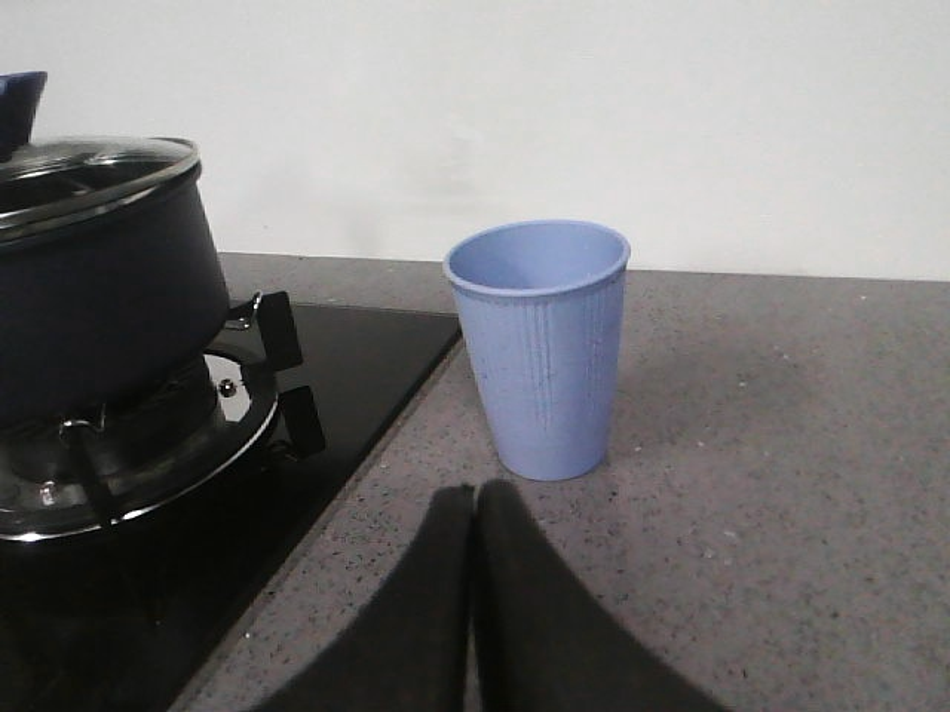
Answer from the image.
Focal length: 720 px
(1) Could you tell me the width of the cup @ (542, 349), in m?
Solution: 0.065 meters
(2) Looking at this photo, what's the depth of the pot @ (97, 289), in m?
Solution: 0.312 meters
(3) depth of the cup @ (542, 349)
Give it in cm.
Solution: 29.5 centimeters
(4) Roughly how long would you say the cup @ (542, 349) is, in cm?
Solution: 12.3 centimeters
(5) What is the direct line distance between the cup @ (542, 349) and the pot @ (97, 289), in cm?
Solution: 19.1 centimeters
